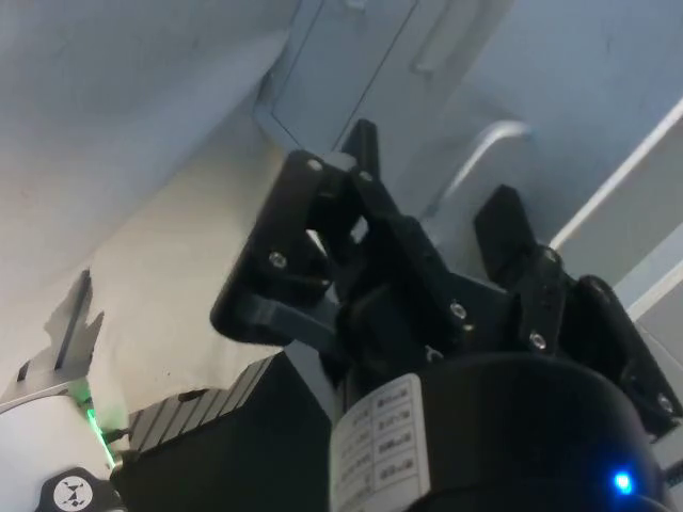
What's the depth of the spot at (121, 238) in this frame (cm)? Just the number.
60.4
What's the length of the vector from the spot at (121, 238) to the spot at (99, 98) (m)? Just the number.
0.165
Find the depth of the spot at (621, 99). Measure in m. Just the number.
0.377
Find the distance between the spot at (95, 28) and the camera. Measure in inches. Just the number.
16.9
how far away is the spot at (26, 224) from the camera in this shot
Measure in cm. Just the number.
51.7
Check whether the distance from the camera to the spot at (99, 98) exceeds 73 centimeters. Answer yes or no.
no
